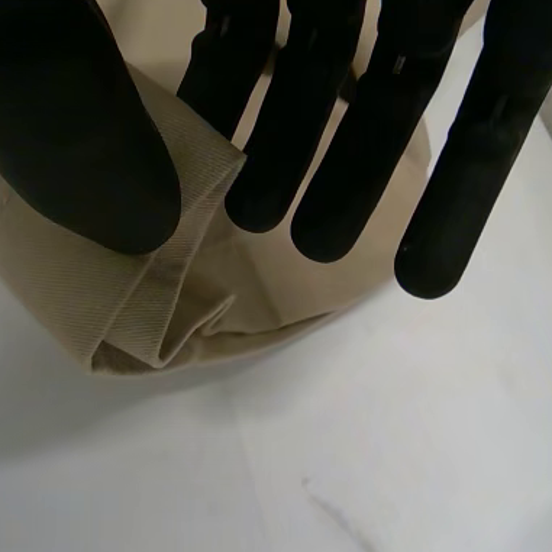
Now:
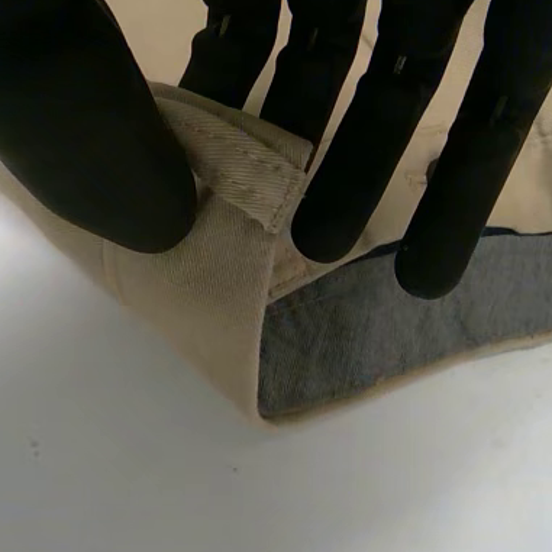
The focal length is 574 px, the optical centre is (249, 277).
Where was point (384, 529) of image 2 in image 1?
out of view
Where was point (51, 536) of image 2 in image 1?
out of view
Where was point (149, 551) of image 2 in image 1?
out of view
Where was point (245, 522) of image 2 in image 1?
out of view
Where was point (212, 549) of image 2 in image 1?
out of view
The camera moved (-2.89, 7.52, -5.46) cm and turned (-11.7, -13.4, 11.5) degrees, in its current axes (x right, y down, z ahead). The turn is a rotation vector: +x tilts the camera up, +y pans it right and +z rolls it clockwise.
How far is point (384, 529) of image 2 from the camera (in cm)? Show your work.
In image 1: out of view, so can't triangulate
Estimated depth ≈ 21.9 cm
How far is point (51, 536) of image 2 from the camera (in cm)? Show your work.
In image 1: out of view, so can't triangulate
Estimated depth ≈ 19.6 cm
